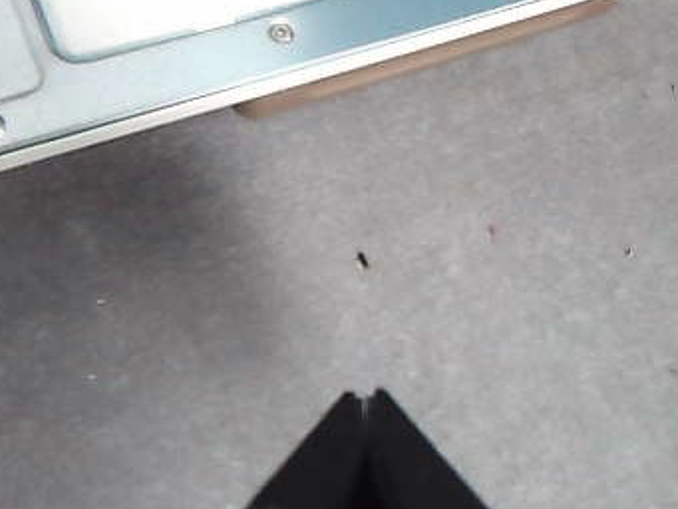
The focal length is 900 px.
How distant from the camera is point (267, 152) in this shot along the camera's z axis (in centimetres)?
27.6

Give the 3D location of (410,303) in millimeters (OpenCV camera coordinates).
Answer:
(22, 15, 272)

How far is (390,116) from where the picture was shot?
0.288 m

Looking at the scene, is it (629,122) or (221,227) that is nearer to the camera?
(221,227)

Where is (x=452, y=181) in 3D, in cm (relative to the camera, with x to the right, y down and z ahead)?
(3.6, -2.3, 28.6)

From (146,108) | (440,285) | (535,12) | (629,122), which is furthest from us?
(629,122)

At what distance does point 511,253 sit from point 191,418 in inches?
4.31

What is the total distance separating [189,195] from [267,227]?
2.5 cm

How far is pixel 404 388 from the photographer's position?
265 millimetres

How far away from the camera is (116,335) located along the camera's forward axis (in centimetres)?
25.3

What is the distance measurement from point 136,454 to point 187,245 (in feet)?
0.194

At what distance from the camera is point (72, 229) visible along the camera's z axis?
0.259 meters

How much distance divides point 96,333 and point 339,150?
0.090m

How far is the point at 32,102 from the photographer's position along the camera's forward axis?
0.218 m

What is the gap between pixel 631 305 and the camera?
0.941ft

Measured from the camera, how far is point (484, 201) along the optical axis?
11.27 inches

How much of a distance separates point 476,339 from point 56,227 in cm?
12.7

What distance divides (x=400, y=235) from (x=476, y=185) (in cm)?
3.1

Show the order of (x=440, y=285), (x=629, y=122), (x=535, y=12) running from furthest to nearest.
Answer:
(x=629, y=122) > (x=440, y=285) > (x=535, y=12)

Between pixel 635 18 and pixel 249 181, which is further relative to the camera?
pixel 635 18

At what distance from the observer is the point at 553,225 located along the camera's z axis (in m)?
0.289

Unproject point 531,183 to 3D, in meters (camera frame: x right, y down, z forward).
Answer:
(0.063, -0.023, 0.291)

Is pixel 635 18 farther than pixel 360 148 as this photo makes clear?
Yes
